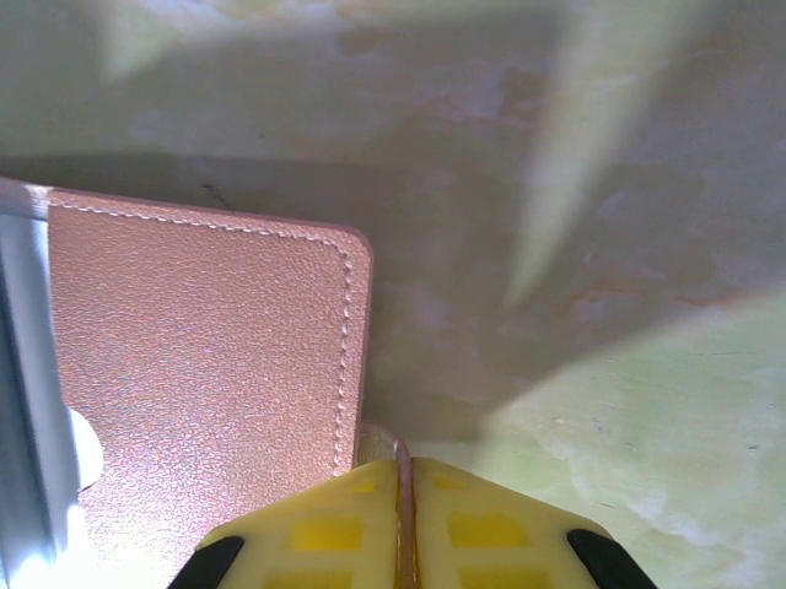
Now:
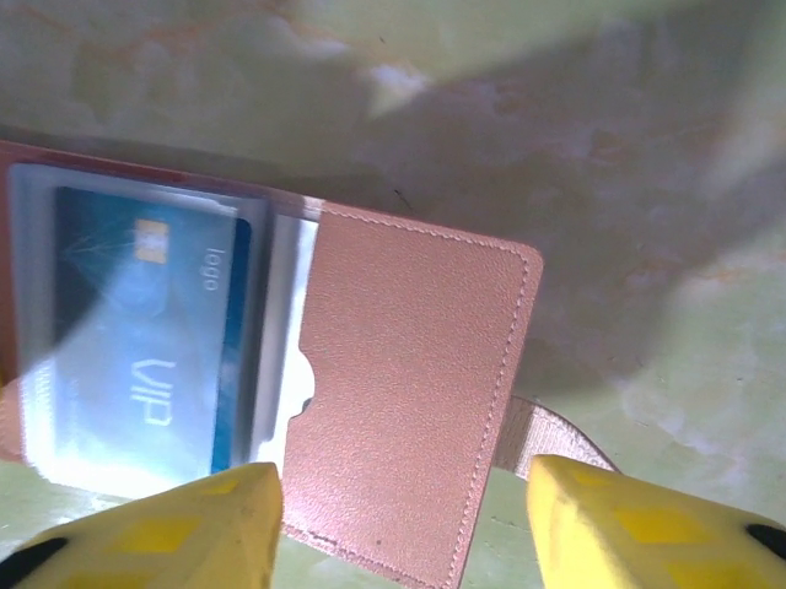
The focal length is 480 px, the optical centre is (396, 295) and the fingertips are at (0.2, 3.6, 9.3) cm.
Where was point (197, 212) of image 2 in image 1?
out of view
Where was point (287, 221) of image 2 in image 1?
[15, 223]
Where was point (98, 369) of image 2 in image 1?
out of view
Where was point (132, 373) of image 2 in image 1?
out of view
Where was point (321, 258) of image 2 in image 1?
[62, 274]
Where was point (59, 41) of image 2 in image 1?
out of view
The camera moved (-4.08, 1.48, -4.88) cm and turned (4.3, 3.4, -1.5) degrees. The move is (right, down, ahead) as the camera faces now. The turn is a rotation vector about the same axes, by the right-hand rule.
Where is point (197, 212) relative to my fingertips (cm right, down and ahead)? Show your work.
Match in image 1: out of view, so can't triangulate
Depth ≈ 12.5 cm
Right of the camera = (x - centre x) × depth / focal length = (197 - 396) × 12.5 / 480 = -5.2 cm
Down from the camera = (y - centre y) × depth / focal length = (212 - 295) × 12.5 / 480 = -2.2 cm
Offset = (right, down, depth) - fingertips = (-5.2, -2.2, 12.5) - (0.2, 3.6, 9.3) = (-5.4, -5.8, 3.2) cm
Between the fingers? no
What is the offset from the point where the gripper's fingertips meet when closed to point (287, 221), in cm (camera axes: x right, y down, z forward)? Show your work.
Match in image 1: (15, 223)
Lens distortion: small
Without the rotation = (15, 223) rotated by (-4.3, -3.4, 1.5) degrees = (-28, 246)
Parallax in x = -28 - 287 = -315 px
Pixels from centre = -28 - 396 = -424 px
Depth = (focal length × move right - pixels from centre × move ahead) / parallax = (480 × (-4.08) - (-424) × (-4.88)) / (-315) = (-1958.4 - 2069.12) / (-315) = -4027.52 / (-315) = 12.8 cm
Right of the camera = (x - centre x) × depth / focal length = (287 - 396) × 12.8 / 480 = -2.9 cm
Down from the camera = (y - centre y) × depth / focal length = (221 - 295) × 12.8 / 480 = -2.0 cm
Offset = (right, down, depth) - fingertips = (-2.9, -2.0, 12.8) - (0.2, 3.6, 9.3) = (-3.1, -5.6, 3.5) cm
Between the fingers? no
